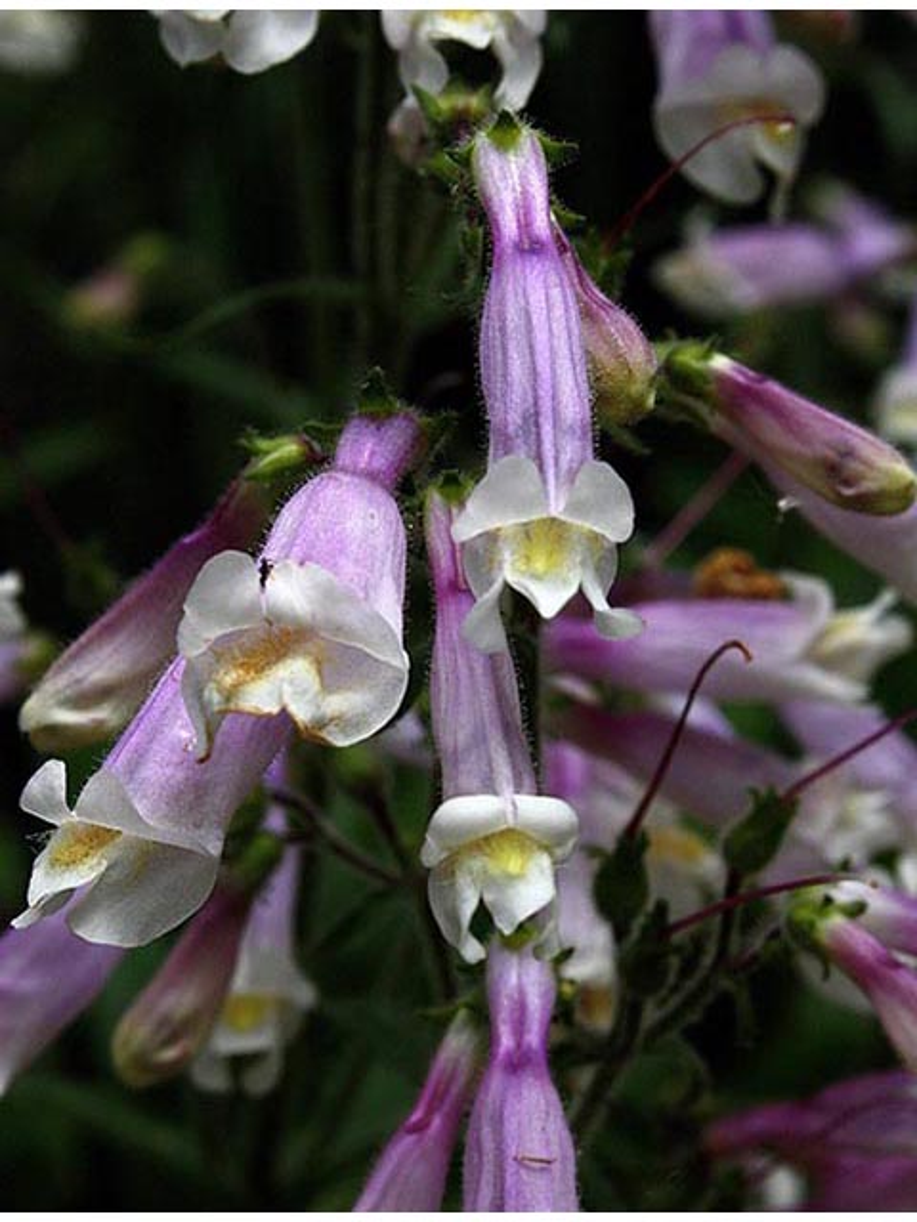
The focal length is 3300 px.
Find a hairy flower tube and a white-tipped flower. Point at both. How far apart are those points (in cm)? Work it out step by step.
Hairy flower tube: pixel (535, 415), depth ≈ 17.1 cm
White-tipped flower: pixel (312, 606), depth ≈ 16.3 cm
Gap across the image ≈ 1.5 cm
Depth gap = 17.1 - 16.3 = 0.8 cm
Distance = √(gap across the image² + depth gap²) = √(1.5² + 0.8²) = 1.7 cm
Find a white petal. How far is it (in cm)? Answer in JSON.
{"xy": [144, 894], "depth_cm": 16.8}
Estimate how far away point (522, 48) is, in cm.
19.9
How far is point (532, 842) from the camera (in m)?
0.168
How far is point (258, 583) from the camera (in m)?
0.163
